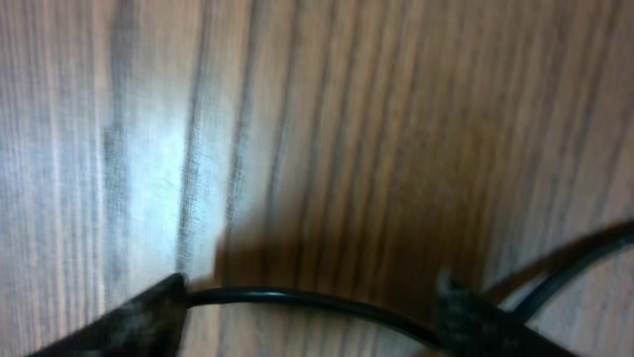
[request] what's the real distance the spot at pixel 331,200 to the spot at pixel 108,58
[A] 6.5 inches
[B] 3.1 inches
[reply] B
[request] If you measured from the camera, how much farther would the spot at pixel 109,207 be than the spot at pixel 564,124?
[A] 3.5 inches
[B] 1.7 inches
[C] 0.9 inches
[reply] C
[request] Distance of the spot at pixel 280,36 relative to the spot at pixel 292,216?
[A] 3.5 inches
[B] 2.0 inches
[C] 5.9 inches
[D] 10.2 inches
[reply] B
